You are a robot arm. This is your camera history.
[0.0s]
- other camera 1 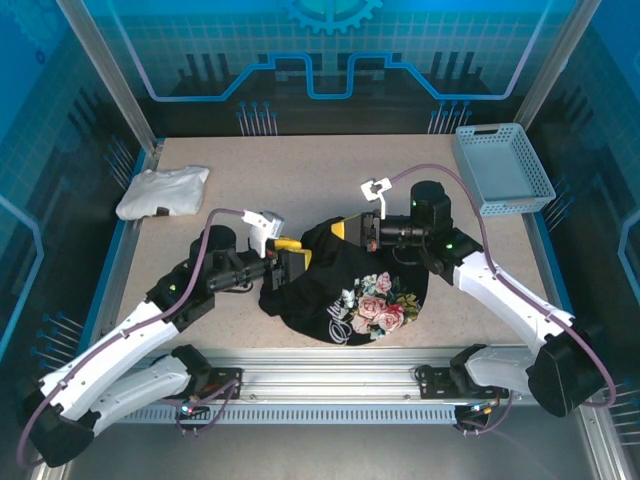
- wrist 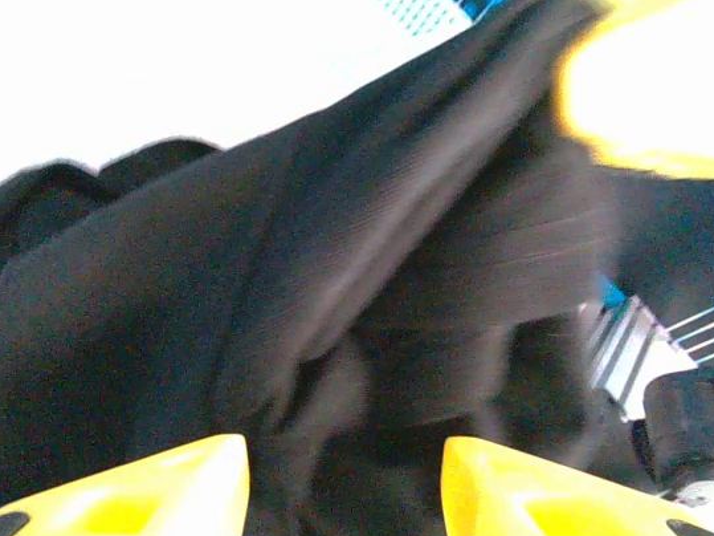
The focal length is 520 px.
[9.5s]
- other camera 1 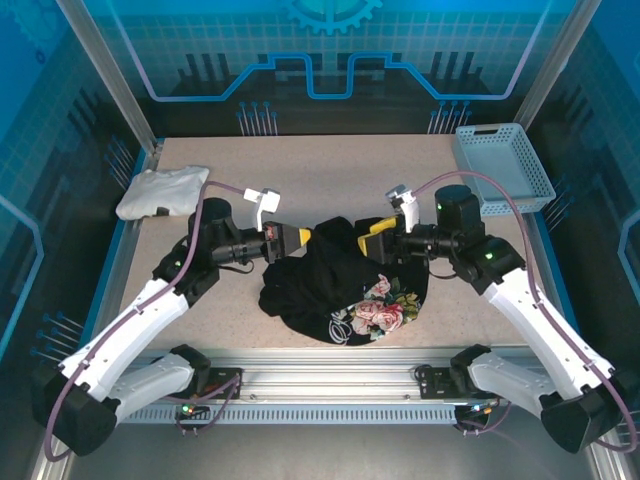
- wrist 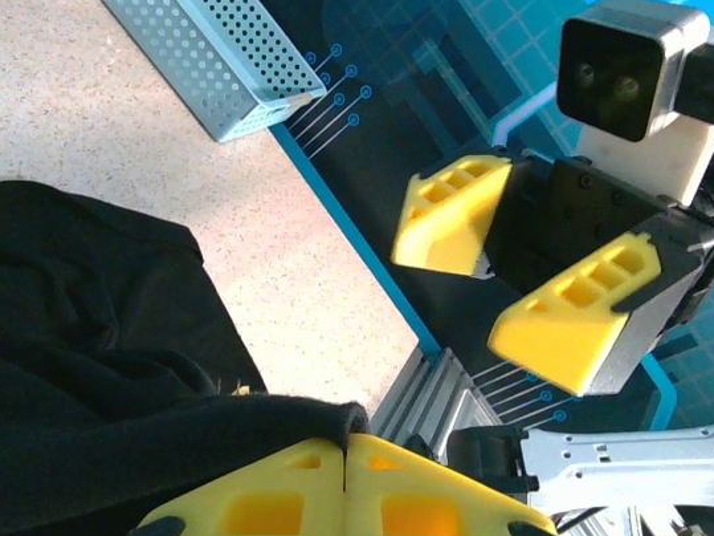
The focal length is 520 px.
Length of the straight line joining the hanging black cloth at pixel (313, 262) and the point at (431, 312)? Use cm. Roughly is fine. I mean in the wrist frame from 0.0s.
roughly 3 centimeters
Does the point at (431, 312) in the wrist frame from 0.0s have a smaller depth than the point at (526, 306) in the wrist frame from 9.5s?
yes
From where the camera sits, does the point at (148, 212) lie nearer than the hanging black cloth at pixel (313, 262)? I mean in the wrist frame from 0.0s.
no
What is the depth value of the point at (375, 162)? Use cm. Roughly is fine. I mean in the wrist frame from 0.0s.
roughly 9 centimeters
